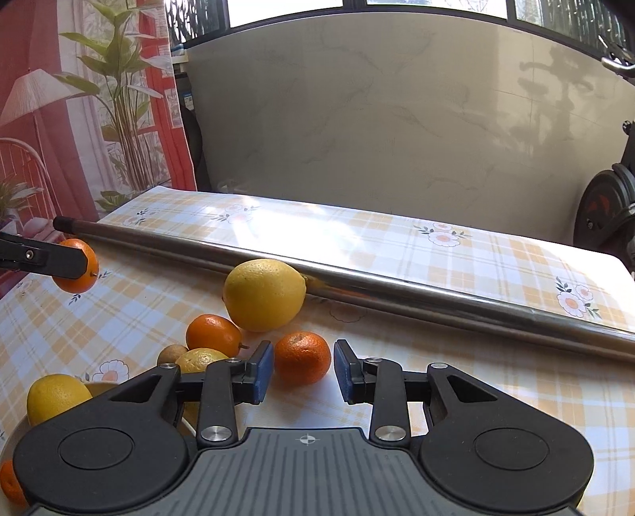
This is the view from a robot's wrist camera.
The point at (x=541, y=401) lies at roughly 146 mm from the camera.
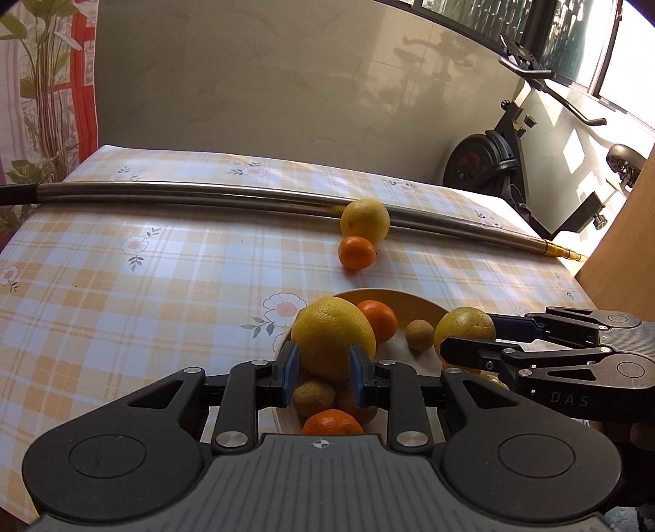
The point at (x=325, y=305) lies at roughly 203 mm from the camera.
